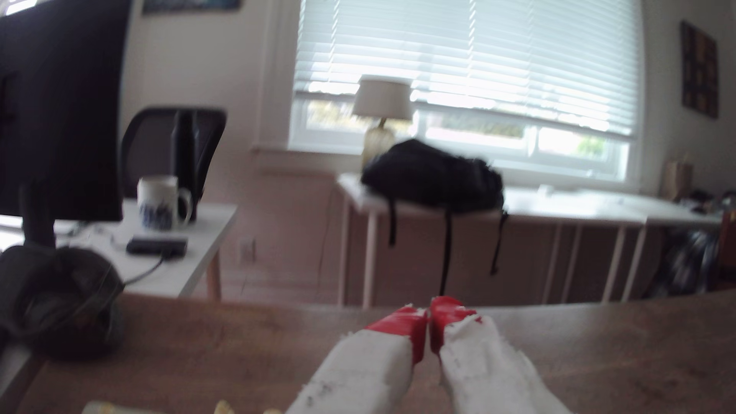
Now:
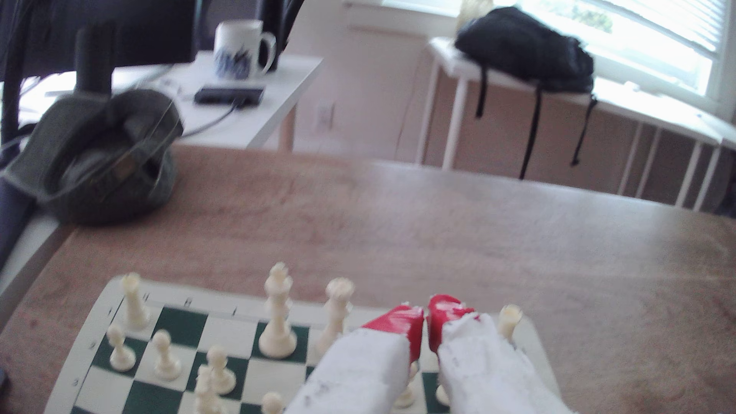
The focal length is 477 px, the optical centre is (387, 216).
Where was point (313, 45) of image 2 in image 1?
[227, 189]
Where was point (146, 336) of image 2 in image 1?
out of view
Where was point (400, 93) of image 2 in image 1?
[315, 230]
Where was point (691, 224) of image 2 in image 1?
[608, 317]
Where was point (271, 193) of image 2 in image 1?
[206, 338]
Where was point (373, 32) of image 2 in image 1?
[286, 170]
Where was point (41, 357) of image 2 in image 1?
out of view
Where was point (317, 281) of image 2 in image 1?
[254, 411]
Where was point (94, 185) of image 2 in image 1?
[59, 326]
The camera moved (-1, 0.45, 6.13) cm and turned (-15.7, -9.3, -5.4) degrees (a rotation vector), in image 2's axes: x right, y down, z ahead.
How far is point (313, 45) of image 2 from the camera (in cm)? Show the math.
Same point in image 1: (227, 189)
Lens distortion: too large to triangulate
Estimated depth ≈ 179.8 cm
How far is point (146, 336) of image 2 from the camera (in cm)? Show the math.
Same point in image 1: out of view, so can't triangulate
Estimated depth ≈ 25.9 cm
